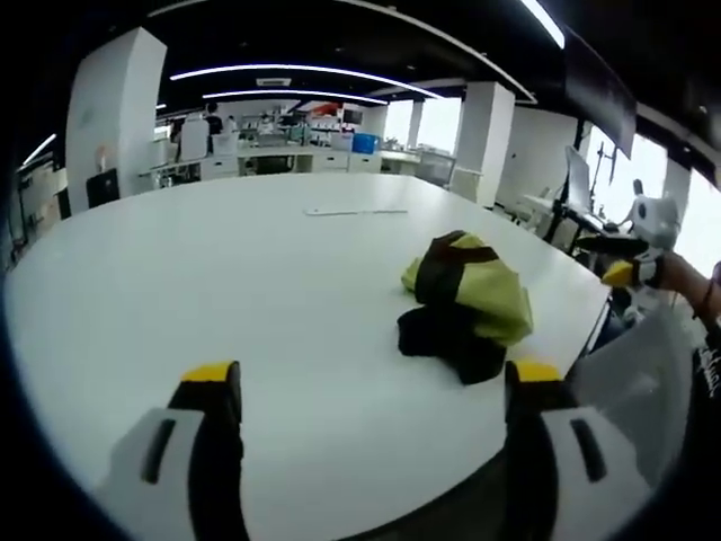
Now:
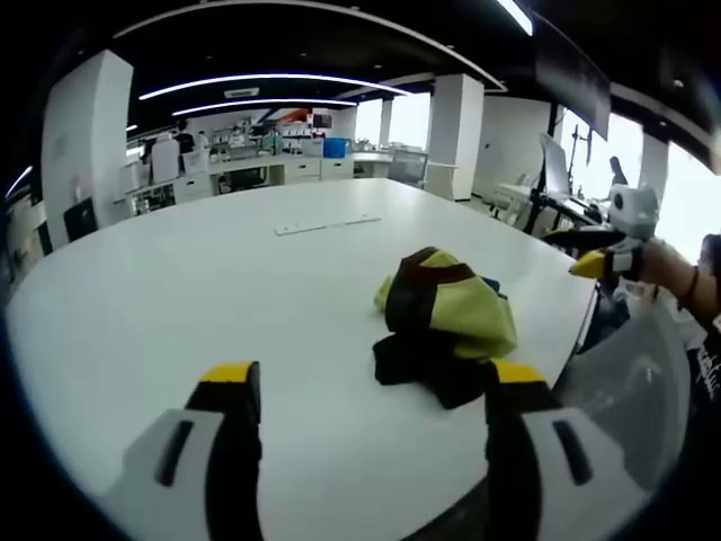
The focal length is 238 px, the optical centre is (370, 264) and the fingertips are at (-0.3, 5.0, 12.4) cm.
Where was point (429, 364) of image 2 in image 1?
[450, 339]
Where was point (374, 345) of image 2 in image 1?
[399, 317]
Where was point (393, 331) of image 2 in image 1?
[422, 304]
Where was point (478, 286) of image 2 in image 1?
[502, 268]
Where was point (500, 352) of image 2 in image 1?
[518, 335]
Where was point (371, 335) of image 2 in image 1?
[395, 310]
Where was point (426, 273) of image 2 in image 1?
[455, 253]
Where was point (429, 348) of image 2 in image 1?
[450, 325]
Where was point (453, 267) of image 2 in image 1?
[480, 249]
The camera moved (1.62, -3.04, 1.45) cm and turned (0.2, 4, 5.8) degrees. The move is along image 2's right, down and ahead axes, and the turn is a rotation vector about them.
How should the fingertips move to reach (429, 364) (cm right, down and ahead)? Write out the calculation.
Same point in image 1: (450, 339)
Lens distortion: too large to triangulate
Depth by eye ≈ 23.2 cm
Right of the camera ≈ 6.3 cm
Down from the camera ≈ 10.7 cm
Offset = (right, down, depth) - fingertips = (6.3, 10.7, 23.2) - (-0.3, 5.0, 12.4) = (6.6, 5.7, 10.8) cm
Would closing now pinch that exact spot? no
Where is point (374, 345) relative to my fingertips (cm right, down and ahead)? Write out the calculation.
Same point in image 1: (399, 317)
Lens distortion: small
Corrected for the turn = (399, 317) rotated by (-0.2, -4, -5.8) degrees = (388, 315)
Disparity in y = 315 - 345 = -30 px
Pixels from centre = 315 - 264 = 51 px
Depth = (focal length · move down - pixels from centre · move ahead) / disparity = (238 · (-3.04) - 51 · 1.45) / (-30) = (-723.52 - 73.95) / (-30) = -797.47 / (-30) = 26.6 cm
Right of the camera ≈ 0.5 cm
Down from the camera ≈ 9.4 cm
Offset = (right, down, depth) - fingertips = (0.5, 9.4, 26.6) - (-0.3, 5.0, 12.4) = (0.8, 4.4, 14.2) cm
Would closing now pinch that exact spot? no
